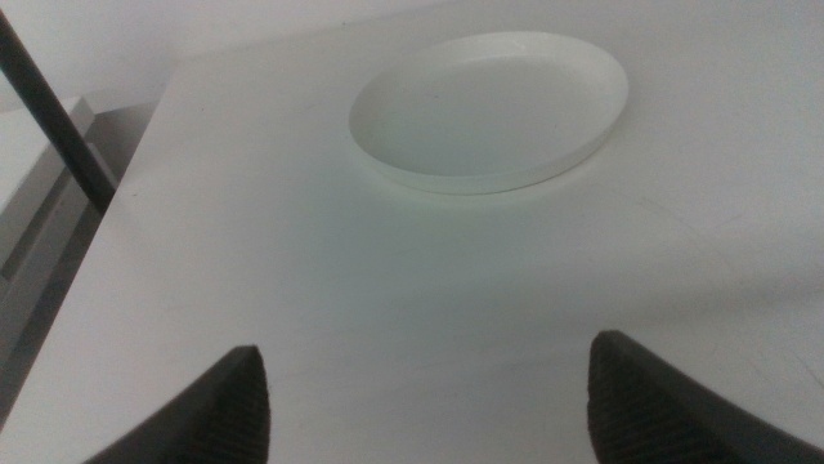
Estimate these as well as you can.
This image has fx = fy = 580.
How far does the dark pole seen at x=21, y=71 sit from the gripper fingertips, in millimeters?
367
